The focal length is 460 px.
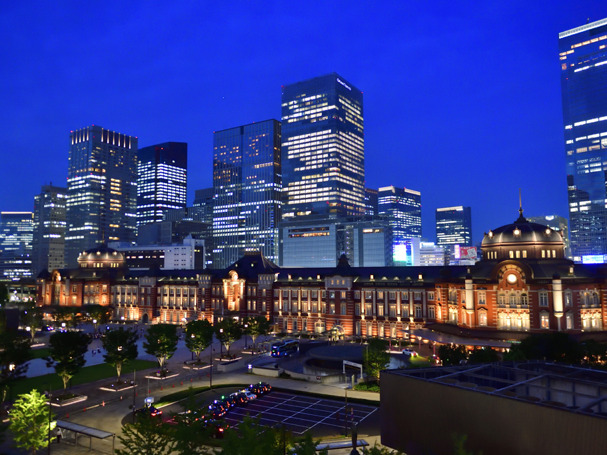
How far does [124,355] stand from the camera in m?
60.9

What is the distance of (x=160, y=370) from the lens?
68633 mm

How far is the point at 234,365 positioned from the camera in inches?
2901

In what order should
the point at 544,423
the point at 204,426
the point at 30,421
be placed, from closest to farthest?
the point at 544,423, the point at 204,426, the point at 30,421

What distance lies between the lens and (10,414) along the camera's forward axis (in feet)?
116

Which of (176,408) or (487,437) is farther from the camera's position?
(176,408)

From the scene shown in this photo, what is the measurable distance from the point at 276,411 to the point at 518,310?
4914cm

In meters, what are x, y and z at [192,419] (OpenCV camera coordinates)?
(-6.85, 11.82, 28.18)

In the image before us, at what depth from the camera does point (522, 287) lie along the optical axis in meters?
78.7

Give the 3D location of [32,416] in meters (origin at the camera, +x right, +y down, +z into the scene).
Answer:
(-20.44, 14.26, 34.69)

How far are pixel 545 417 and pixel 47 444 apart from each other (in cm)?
3445

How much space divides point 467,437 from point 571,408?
19.6ft

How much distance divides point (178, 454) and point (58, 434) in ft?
38.3

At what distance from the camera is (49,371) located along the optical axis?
6962cm

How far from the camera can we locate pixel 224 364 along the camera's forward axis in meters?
71.9

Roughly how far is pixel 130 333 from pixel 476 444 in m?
50.4

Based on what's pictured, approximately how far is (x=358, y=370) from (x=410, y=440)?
36.6m

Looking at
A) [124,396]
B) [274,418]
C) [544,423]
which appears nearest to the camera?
[544,423]

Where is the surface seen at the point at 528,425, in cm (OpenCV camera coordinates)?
(1202, 1060, 2440)

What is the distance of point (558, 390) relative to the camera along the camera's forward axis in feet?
87.8

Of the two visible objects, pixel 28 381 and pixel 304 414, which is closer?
pixel 304 414

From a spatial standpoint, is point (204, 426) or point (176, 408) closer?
point (204, 426)

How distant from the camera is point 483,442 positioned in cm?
2624
